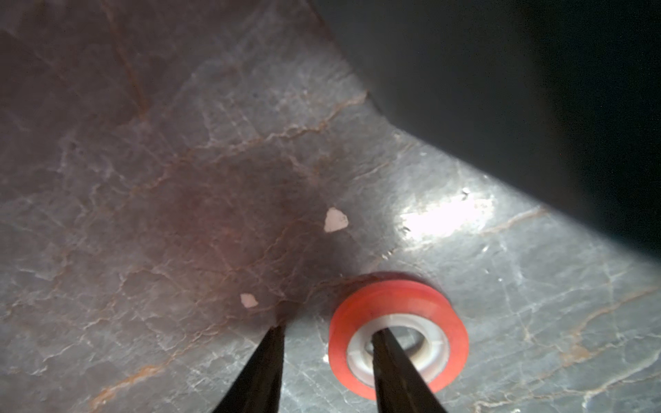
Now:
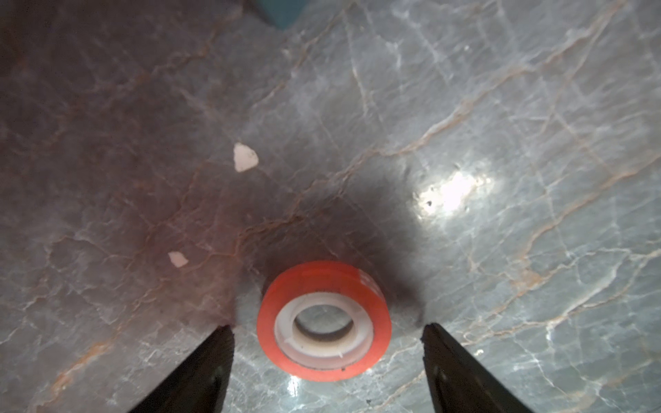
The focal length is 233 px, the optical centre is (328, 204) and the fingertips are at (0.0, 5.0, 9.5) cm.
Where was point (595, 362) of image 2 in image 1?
out of view
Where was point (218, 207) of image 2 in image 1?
[299, 260]
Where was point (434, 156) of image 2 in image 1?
[514, 239]
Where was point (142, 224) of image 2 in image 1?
[221, 266]
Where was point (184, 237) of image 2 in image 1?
[259, 282]
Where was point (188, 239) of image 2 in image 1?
[263, 284]
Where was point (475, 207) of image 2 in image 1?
[541, 286]
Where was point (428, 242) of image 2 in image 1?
[490, 311]
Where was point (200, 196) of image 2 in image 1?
[285, 249]
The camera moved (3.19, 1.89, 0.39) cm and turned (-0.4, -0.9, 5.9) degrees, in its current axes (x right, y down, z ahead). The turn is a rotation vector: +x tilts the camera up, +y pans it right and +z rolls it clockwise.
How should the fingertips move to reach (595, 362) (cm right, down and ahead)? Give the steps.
Same point in image 1: out of view, so can't triangulate
Depth: about 10.8 cm
Right of the camera: about 12.5 cm
Down from the camera: about 6.9 cm
From the fingertips = (right, down, depth) - fingertips = (12.5, 6.9, 10.8) - (0.0, 5.0, 9.5) = (12.5, 1.9, 1.3) cm
Between the fingers? no
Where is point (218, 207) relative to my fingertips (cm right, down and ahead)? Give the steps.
Same point in image 1: (299, 260)
Lens distortion: small
With the camera's turn undone = (299, 260) rotated by (0.4, 0.9, -5.9) degrees = (309, 261)
Disparity in x = 309 - 218 = 91 px
Pixels from centre = 309 - 328 = -19 px
Depth = (focal length * move right - pixels from centre * move ahead) / disparity = (233 * 3.19 - (-19) * 0.39) / 91 = (743.27 - (-7.41)) / 91 = 750.68 / 91 = 8.2 cm
Right of the camera = (x - centre x) * depth / focal length = (218 - 328) * 8.2 / 233 = -3.9 cm
Down from the camera = (y - centre y) * depth / focal length = (207 - 204) * 8.2 / 233 = 0.1 cm
From the fingertips = (right, down, depth) - fingertips = (-3.9, 0.1, 8.2) - (0.0, 5.0, 9.5) = (-3.9, -4.9, -1.3) cm
Between the fingers? no
